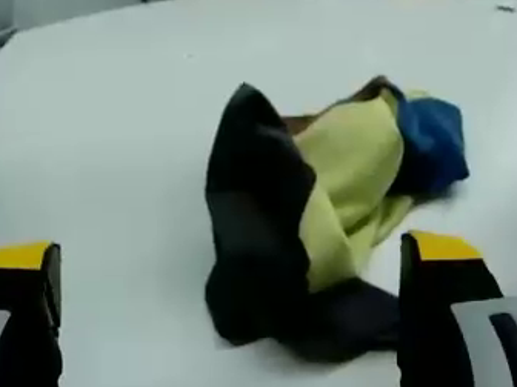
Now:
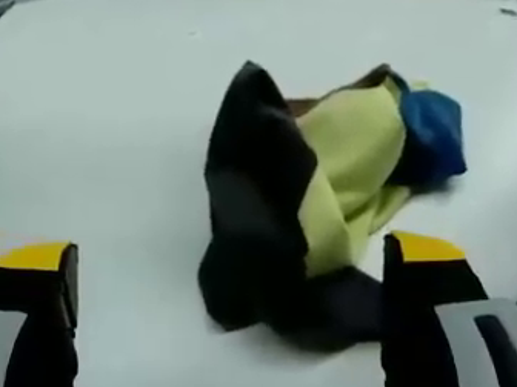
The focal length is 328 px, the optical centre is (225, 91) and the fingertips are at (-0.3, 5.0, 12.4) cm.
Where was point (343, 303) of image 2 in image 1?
[349, 314]
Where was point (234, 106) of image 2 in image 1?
[231, 129]
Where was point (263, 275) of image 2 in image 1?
[266, 291]
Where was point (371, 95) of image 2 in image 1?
[368, 109]
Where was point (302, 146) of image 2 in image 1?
[300, 163]
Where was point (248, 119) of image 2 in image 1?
[246, 140]
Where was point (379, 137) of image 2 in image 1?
[376, 151]
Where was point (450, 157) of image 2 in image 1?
[451, 163]
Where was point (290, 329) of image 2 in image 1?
[297, 342]
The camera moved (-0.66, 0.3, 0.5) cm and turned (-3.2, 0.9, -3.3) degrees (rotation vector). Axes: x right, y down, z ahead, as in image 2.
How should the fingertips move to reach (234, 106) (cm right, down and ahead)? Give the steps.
Same point in image 1: (231, 129)
Lens distortion: small
With the camera's turn undone = (231, 129) rotated by (3.2, -0.9, 3.3) degrees = (224, 111)
Disparity in x = 224 - 234 = -10 px
Pixels from centre = 224 - 225 = -1 px
Depth = (focal length * move right - pixels from centre * move ahead) / disparity = (328 * (-0.66) - (-1) * 0.5) / (-10) = (-216.48 - (-0.5)) / (-10) = -215.98 / (-10) = 21.6 cm
Right of the camera = (x - centre x) * depth / focal length = (234 - 225) * 21.6 / 328 = 0.6 cm
Down from the camera = (y - centre y) * depth / focal length = (106 - 91) * 21.6 / 328 = 1.0 cm
Offset = (right, down, depth) - fingertips = (0.6, 1.0, 21.6) - (-0.3, 5.0, 12.4) = (0.9, -4.0, 9.2) cm
Is that point where the fingertips would close? no
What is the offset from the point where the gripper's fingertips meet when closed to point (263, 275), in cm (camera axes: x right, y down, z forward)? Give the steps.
Same point in image 1: (266, 291)
Lens distortion: large, but it has little effect on this depth
With the camera's turn undone = (266, 291) rotated by (3.2, -0.9, 3.3) degrees = (249, 268)
Disparity in x = 249 - 263 = -14 px
Pixels from centre = 249 - 225 = 24 px
Depth = (focal length * move right - pixels from centre * move ahead) / disparity = (328 * (-0.66) - 24 * 0.5) / (-14) = (-216.48 - 12) / (-14) = -228.48 / (-14) = 16.3 cm
Right of the camera ~ 2.2 cm
Down from the camera ~ 10.4 cm
Offset = (right, down, depth) - fingertips = (2.2, 10.4, 16.3) - (-0.3, 5.0, 12.4) = (2.5, 5.4, 3.9) cm
Is that point where the fingertips would close? no
